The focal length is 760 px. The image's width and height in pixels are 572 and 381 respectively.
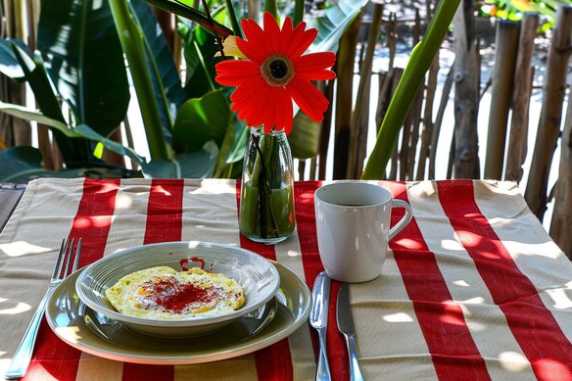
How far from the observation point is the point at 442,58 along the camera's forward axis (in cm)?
457

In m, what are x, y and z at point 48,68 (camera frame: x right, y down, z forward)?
(-0.69, -0.36, 2.22)

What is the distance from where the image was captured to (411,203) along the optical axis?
129cm

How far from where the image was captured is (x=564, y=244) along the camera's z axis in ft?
7.24

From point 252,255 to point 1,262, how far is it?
13.4 inches

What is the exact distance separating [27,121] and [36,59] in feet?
1.45

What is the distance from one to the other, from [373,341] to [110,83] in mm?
1550

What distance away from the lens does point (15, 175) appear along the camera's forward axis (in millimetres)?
1969

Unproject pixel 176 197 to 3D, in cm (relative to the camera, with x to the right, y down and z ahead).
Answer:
(-18, 1, 128)

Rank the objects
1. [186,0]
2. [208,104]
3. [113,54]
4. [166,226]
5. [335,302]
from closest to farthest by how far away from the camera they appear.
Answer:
[335,302]
[166,226]
[208,104]
[113,54]
[186,0]

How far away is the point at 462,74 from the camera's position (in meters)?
2.23

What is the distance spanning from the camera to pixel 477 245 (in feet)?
3.67

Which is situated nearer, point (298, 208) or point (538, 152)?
point (298, 208)

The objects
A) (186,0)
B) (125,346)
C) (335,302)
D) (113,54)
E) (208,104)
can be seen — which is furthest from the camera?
(186,0)

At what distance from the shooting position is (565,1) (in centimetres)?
450

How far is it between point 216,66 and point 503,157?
5.09 feet

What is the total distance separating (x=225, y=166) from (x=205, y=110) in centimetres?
27

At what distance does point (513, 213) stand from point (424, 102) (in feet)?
4.40

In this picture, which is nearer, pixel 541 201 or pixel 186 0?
pixel 541 201

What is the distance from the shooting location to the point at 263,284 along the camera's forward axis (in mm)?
897

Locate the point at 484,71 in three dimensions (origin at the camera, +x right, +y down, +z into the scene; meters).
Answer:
(1.15, -0.69, 4.43)

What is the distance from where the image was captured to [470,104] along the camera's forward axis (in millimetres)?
2252

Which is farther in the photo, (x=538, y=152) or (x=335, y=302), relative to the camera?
(x=538, y=152)
